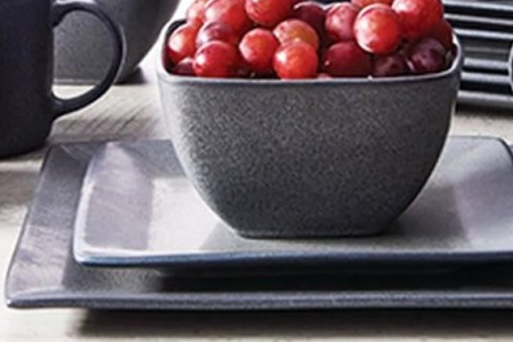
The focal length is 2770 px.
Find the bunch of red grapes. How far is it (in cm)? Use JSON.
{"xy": [310, 32], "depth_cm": 128.2}
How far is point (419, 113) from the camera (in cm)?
126.8
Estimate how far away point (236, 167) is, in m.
1.264
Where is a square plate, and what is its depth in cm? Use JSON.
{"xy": [220, 292], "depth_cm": 124.0}
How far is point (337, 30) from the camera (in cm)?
129.7
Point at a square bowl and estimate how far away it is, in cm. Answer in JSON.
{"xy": [307, 146], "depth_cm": 126.1}
